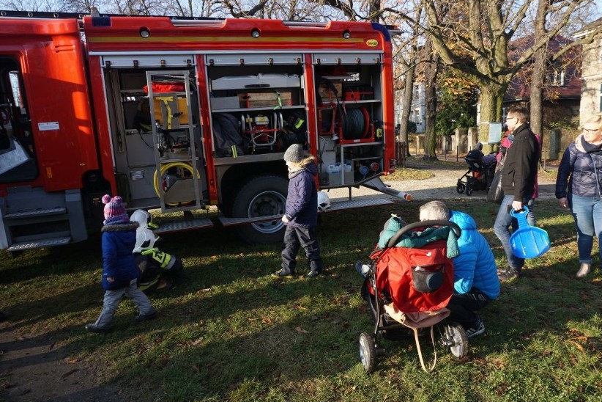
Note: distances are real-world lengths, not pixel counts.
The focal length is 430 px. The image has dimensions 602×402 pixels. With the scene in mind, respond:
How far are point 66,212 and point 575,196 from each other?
630 centimetres

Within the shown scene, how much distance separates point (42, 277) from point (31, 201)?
1043 mm

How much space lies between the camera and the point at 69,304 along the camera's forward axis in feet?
16.2

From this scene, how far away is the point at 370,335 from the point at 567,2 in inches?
451

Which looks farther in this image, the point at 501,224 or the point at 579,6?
the point at 579,6

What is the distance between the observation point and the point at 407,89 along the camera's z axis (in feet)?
71.7

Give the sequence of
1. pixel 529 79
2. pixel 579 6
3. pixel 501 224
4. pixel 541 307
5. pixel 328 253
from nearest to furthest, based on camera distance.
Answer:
1. pixel 541 307
2. pixel 501 224
3. pixel 328 253
4. pixel 579 6
5. pixel 529 79

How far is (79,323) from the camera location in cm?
443

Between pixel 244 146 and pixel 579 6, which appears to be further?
pixel 579 6

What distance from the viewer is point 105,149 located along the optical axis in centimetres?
566

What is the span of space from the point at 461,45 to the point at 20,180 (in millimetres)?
12600

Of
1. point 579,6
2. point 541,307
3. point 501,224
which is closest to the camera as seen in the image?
point 541,307

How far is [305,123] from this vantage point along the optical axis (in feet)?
21.9

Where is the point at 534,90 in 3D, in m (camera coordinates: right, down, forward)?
(8.32, -3.92, 15.30)

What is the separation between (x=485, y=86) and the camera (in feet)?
41.2

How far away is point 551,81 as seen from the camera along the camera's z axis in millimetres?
22757

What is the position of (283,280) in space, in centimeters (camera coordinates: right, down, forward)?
(-22, 97, 528)

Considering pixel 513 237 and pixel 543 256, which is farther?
pixel 543 256

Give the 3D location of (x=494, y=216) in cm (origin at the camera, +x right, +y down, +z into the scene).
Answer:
(365, 30, 811)

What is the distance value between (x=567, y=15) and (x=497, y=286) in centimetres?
1056

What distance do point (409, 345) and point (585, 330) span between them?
5.39 feet

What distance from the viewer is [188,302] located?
4805 millimetres

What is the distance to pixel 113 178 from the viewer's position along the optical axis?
227 inches
